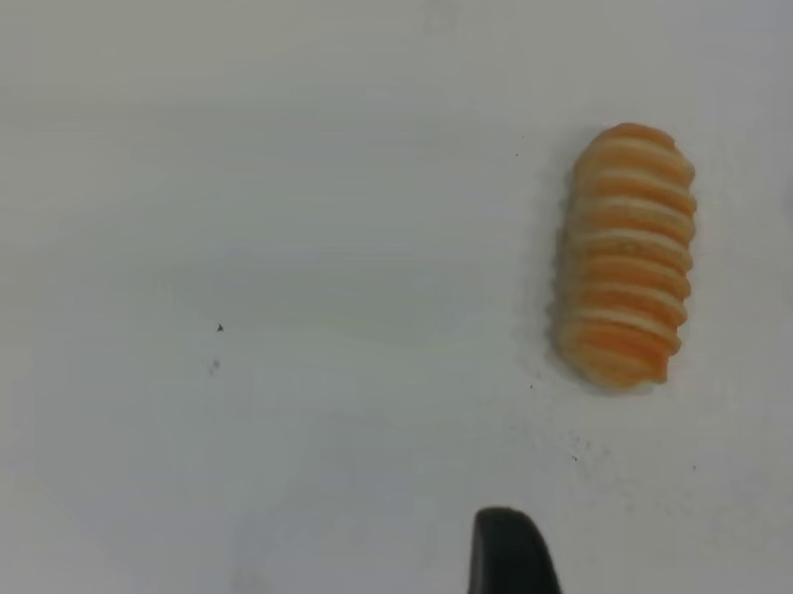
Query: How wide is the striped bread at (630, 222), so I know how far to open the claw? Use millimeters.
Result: Something like 62 mm.
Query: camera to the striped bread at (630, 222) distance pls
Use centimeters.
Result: About 46.5 cm.
